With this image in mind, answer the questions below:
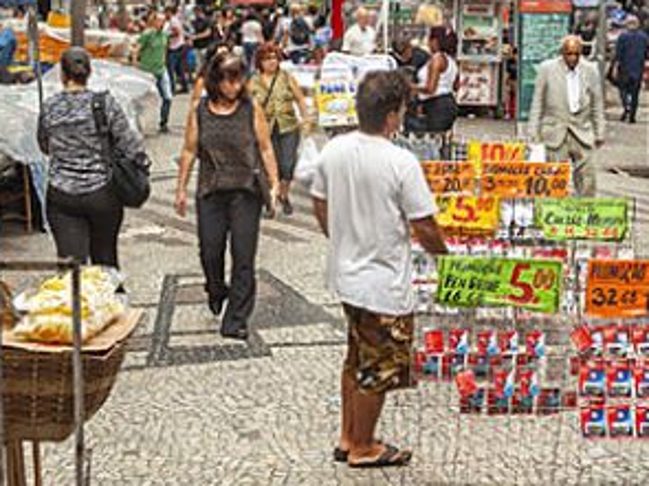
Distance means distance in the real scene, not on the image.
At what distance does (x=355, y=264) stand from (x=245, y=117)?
3256mm

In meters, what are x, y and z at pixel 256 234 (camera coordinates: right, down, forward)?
(-0.42, -0.05, 11.41)

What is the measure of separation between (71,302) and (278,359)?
502 cm

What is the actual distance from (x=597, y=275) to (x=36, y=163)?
8183 millimetres

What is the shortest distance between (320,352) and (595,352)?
3.49m

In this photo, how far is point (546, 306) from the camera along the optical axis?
8.04 meters

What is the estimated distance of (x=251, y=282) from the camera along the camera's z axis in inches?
449

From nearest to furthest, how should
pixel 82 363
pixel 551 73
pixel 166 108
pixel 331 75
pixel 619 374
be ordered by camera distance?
pixel 82 363 → pixel 619 374 → pixel 551 73 → pixel 331 75 → pixel 166 108

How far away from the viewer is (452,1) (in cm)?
2940

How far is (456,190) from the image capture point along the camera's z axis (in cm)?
1122

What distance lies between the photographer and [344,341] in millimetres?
11354

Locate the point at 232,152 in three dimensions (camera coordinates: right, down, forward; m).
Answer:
(-0.55, -0.54, 11.16)

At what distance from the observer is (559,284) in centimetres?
812

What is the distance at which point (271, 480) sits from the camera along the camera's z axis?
825cm

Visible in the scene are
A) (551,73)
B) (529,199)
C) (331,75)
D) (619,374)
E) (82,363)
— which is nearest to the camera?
(82,363)

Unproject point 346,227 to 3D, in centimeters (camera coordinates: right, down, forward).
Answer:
(10, -7, 818)

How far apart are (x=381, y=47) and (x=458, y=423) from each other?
20.1 meters

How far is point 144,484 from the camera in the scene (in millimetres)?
8187

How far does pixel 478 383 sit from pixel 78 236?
3.30m

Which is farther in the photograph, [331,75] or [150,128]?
[150,128]

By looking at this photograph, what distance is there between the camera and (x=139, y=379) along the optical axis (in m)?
10.3

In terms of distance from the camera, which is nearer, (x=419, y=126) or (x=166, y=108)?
(x=419, y=126)

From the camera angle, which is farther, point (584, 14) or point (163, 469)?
point (584, 14)
